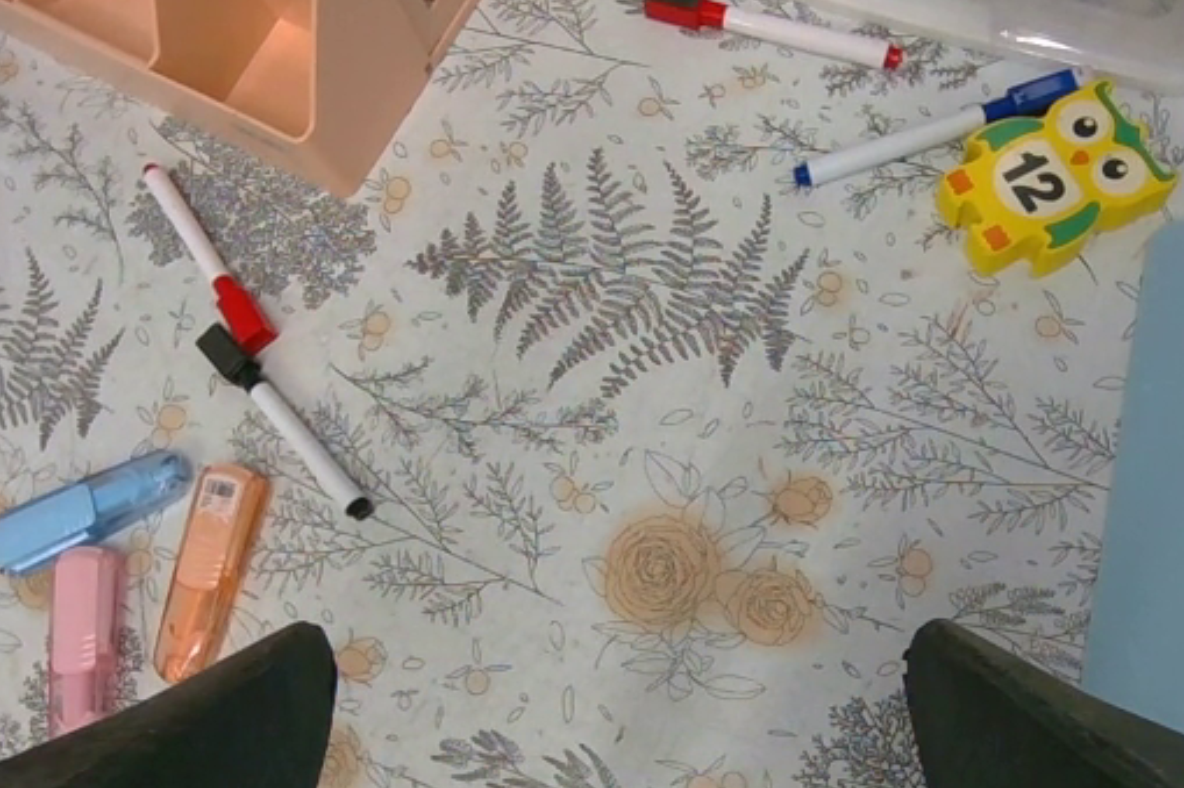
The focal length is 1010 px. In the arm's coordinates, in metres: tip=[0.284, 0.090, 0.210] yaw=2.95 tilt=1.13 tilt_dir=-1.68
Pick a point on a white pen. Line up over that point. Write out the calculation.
White pen: at (1029, 101)
Going straight down, the gripper lands at: (736, 717)
Error right in the picture ~ 0.115 m
Error up in the picture ~ 0.217 m
Picture right, in the arm's axes = (cos(yaw), sin(yaw)) = (cos(2.95), sin(2.95)) = (-0.982, 0.190)
Picture up, in the arm's axes = (-sin(yaw), cos(yaw)) = (-0.190, -0.982)
Move = error right * picture right + error up * picture up = 0.115 * (-0.982, 0.190) + 0.217 * (-0.190, -0.982) = (-0.154, -0.191) m
Goal = tip + move = (0.284, 0.090) + (-0.154, -0.191) = (0.130, -0.101) m
Length of the move = sqrt((-0.154)**2 + (-0.191)**2) = 0.245 m
Lined up already (within 0.02 m)? 0.245 >= 0.02, so no
